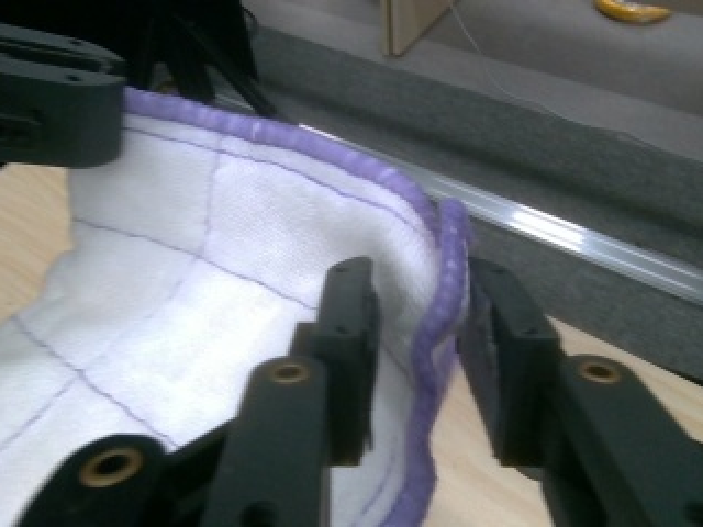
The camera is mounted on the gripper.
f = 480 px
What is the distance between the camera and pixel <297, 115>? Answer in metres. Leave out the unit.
1.50
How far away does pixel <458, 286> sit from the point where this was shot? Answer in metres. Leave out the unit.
0.09
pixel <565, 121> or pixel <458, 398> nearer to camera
pixel <458, 398>
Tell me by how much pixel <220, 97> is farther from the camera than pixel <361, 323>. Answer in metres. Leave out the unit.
1.46
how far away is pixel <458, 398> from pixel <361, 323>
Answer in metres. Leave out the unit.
0.26
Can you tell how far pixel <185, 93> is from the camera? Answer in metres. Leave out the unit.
1.52
